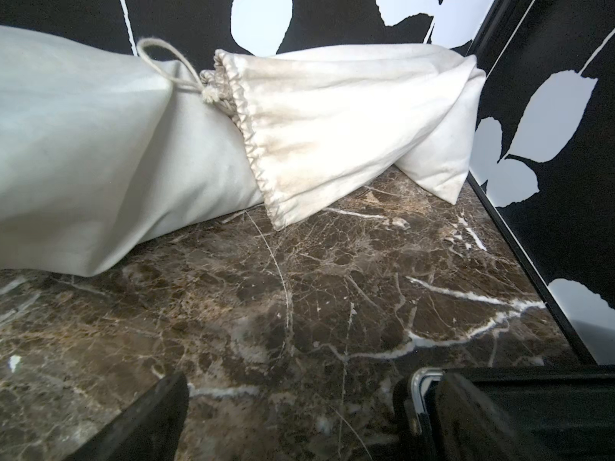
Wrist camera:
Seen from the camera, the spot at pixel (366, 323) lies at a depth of 17.9 cm.
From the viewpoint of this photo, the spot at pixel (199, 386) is 14.3 cm away.
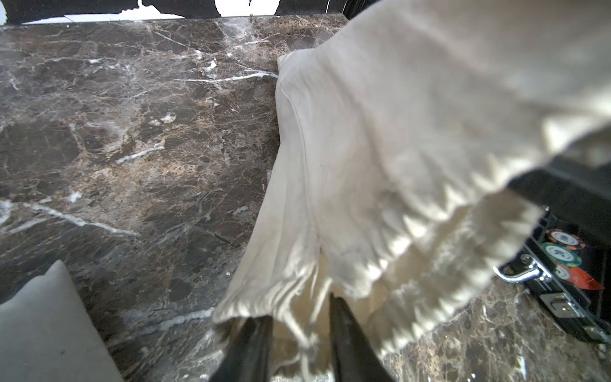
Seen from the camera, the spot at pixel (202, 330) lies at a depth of 16.8 cm.
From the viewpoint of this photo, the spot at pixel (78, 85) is 23.1 cm away.
